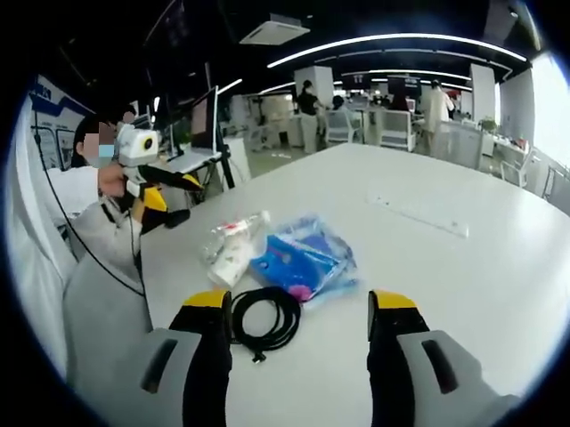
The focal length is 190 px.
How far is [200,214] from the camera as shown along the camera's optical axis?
550mm

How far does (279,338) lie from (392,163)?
77.3 cm

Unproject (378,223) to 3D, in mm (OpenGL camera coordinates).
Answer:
(189, -37, -399)

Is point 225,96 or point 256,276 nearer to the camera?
point 256,276

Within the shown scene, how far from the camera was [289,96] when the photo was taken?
478.7 centimetres

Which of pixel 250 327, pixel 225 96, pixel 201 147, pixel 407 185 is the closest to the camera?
pixel 250 327

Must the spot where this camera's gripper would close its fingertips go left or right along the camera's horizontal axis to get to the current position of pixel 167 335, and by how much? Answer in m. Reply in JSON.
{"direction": "left", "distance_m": 0.064}

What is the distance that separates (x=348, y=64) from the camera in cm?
409.7

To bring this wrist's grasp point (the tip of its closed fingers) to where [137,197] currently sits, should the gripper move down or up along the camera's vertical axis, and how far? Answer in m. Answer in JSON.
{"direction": "up", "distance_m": 0.072}

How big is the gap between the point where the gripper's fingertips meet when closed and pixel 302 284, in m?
0.14

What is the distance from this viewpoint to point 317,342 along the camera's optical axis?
20.1 centimetres

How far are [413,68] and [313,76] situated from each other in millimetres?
2981

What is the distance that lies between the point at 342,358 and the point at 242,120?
5529 mm

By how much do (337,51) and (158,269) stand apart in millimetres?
5926

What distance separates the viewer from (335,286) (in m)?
0.26

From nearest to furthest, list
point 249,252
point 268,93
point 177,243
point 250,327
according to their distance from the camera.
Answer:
point 250,327 → point 249,252 → point 177,243 → point 268,93

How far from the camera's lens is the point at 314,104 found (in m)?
3.29

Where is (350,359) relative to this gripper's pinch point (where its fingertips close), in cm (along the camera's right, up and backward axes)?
(5.7, -13.5, -4.3)

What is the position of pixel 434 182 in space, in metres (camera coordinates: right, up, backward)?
(0.486, 0.087, -0.527)

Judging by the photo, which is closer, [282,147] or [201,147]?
[201,147]

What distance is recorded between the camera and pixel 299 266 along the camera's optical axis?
0.29 metres

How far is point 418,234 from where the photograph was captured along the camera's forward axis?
34.3 centimetres

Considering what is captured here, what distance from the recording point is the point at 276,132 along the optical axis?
15.405 feet

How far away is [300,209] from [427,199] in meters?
0.37

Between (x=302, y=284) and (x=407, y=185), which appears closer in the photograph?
(x=302, y=284)

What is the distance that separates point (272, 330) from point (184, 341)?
0.21 metres

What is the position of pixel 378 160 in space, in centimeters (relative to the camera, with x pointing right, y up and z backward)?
(37.2, 21.1, -76.7)
